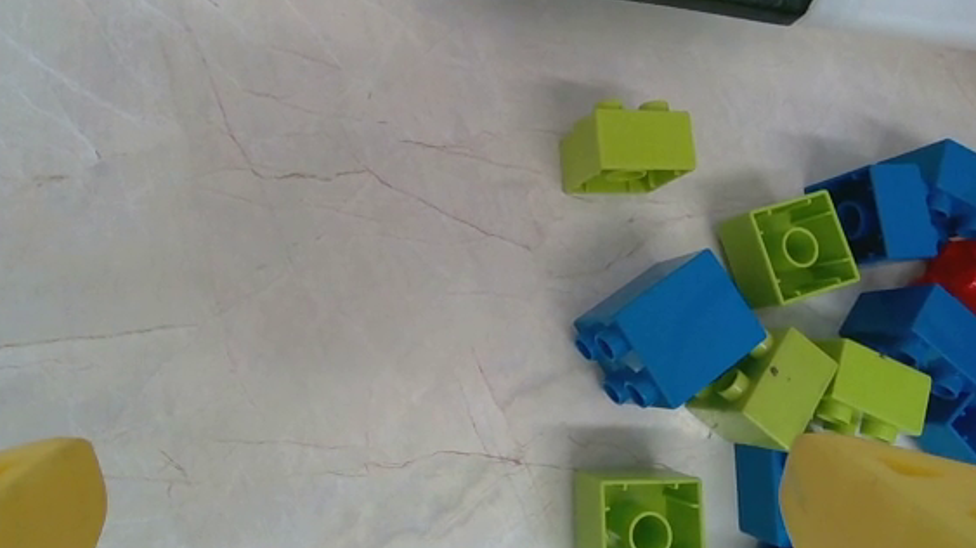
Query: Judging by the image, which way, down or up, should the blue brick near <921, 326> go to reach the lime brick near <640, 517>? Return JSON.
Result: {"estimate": "down"}
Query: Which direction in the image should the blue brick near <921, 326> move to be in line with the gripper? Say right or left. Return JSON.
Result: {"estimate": "left"}
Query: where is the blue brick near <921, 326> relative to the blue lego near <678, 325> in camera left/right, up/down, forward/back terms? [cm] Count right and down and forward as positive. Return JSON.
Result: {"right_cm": 8.2, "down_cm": 0.3, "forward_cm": 1.5}
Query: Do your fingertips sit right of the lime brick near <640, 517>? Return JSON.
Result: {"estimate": false}
